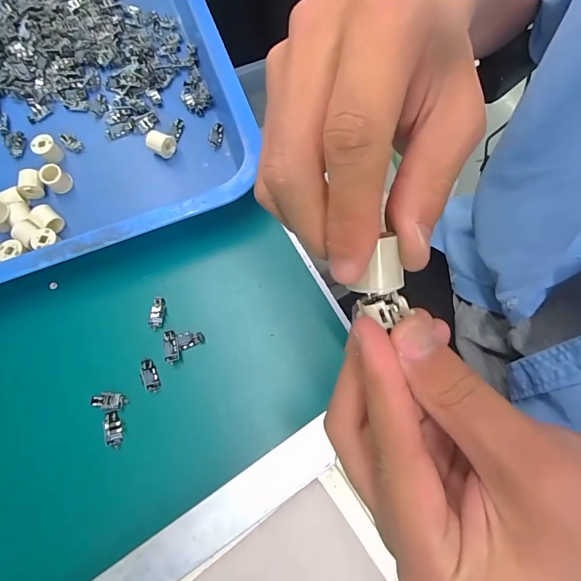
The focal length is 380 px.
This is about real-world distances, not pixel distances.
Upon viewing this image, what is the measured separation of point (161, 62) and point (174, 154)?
0.113m

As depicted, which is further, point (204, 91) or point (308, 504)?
point (204, 91)

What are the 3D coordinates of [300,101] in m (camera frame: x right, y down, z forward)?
(0.003, -0.059, 0.119)

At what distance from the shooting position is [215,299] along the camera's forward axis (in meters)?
0.308

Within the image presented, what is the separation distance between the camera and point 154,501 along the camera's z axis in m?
0.250

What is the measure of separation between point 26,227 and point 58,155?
0.083 meters

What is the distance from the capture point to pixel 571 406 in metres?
0.273

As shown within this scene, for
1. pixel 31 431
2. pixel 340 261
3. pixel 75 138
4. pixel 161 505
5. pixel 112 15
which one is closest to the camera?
pixel 340 261

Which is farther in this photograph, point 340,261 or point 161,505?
point 161,505

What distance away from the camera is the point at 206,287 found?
12.23 inches

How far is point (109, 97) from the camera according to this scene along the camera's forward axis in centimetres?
37.1

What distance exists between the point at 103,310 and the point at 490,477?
0.297 meters

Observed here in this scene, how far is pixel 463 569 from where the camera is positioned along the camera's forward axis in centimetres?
11.3

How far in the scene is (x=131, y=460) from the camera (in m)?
0.268

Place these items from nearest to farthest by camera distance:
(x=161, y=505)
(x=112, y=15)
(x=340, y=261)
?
(x=340, y=261)
(x=161, y=505)
(x=112, y=15)

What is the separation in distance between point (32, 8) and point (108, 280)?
31.6cm

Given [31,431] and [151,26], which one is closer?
[31,431]

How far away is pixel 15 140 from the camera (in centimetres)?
35.9

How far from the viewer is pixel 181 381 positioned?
28.7cm

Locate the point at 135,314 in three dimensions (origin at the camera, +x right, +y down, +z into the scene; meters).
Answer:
(-0.126, 0.019, 0.310)

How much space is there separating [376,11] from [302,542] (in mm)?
273

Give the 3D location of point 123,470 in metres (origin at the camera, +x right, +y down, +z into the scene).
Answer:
(-0.117, 0.126, 0.266)

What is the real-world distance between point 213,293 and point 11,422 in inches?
7.29
